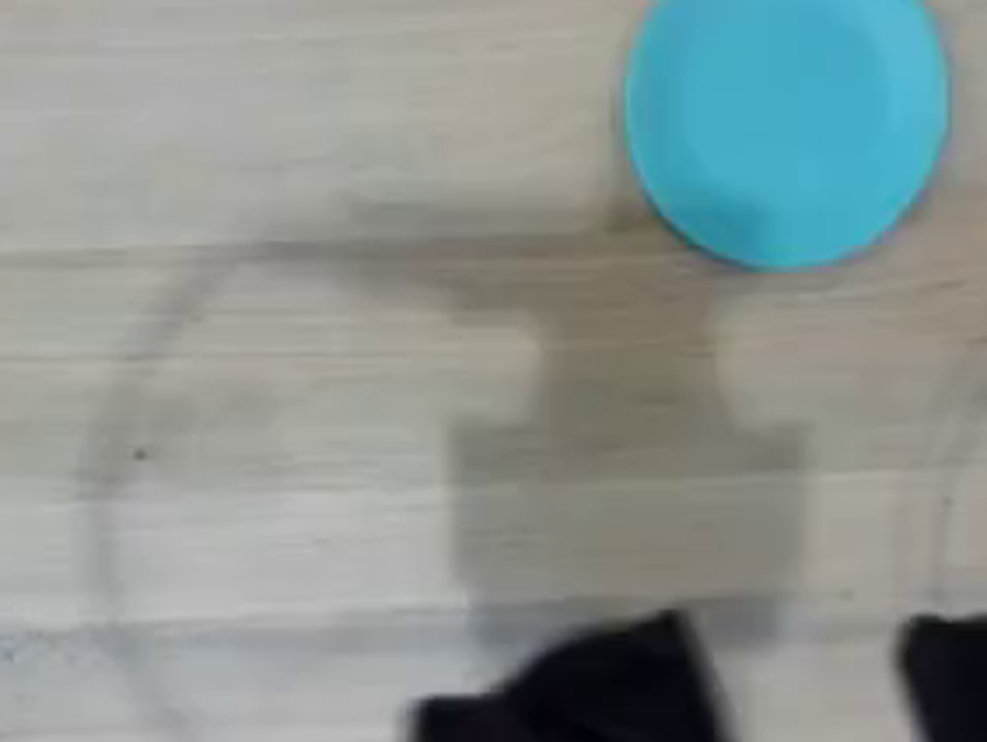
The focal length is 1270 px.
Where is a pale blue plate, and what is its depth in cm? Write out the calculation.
Location: (785, 71)
Opposite edges: (624, 99), (946, 99)
Size in pixels = 946 - 624 = 322 px
Physical size ≈ 11.5 cm
Distance from the camera = focal length · physical size / size in pixels = 1270 · 11.5 / 322 = 45.4 cm
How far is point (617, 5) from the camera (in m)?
0.454
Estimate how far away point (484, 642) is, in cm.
49.1
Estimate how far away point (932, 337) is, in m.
0.475
